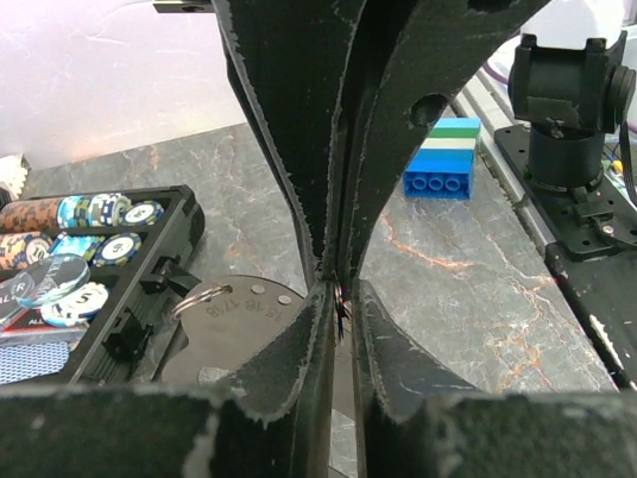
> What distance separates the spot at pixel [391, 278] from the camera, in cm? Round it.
43 cm.
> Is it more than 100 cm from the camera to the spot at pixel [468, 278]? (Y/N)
N.
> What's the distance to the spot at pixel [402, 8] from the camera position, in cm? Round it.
7 cm.
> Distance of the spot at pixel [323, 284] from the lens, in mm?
139 mm.
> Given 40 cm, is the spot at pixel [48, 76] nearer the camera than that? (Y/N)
N.
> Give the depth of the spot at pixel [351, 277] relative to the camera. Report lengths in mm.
143 mm.
